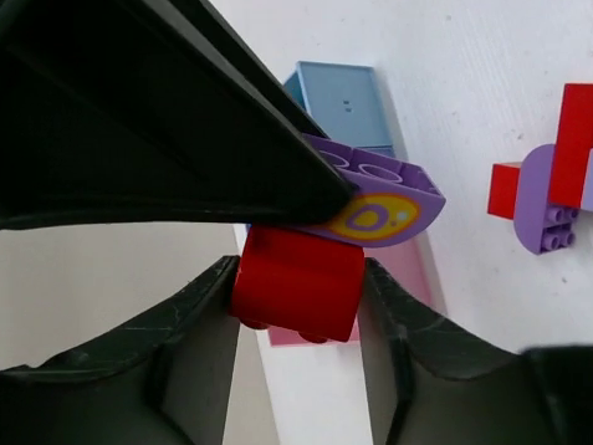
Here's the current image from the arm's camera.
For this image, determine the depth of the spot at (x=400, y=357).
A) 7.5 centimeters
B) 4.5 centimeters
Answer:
A
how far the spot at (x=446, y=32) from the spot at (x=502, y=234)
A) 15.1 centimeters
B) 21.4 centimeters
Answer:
A
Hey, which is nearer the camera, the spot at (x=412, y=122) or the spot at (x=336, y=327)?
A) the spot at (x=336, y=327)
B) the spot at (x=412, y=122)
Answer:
A
